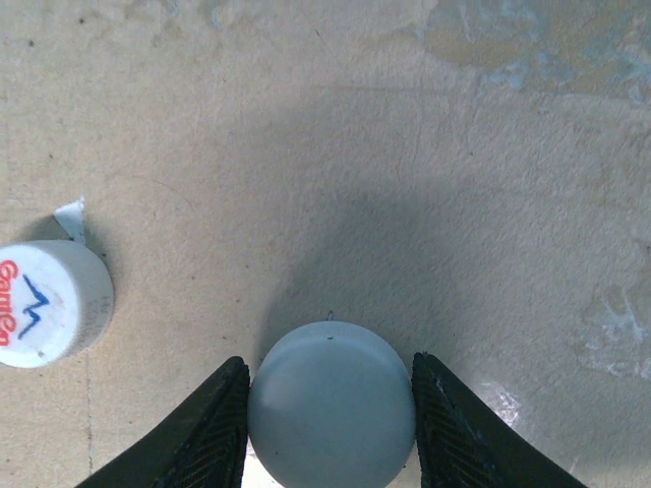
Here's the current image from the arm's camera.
(1) Depth to the surface at (616, 137), please. No need to be exact.
Solution: Estimated at 4 in.
(2) What is the direct line distance between the surface at (574, 255) and the surface at (616, 137)? No need to be exact.
Solution: About 1 in, straight-line.
(3) What's the camera depth reading for the surface at (528, 423)? No need to be exact.
Solution: Estimated at 4 in.
(4) Camera-to-surface at (252, 436) range? No need to be exact.
Solution: It's about 4 in away.
(5) In this picture, how far from the camera is the surface at (292, 400)? No need to be exact.
Solution: Estimated at 3 in.
(6) Work out how far the surface at (352, 371) is from the camera's viewpoint. No need to be exact.
Solution: That's 4 in.
(7) What depth would a depth sensor at the camera report for the surface at (262, 351)? No need to be exact.
Solution: 4 in from the camera.
(8) How far back from the lens is the surface at (574, 255)? No need to be exact.
Solution: It's roughly 4 in from the lens.
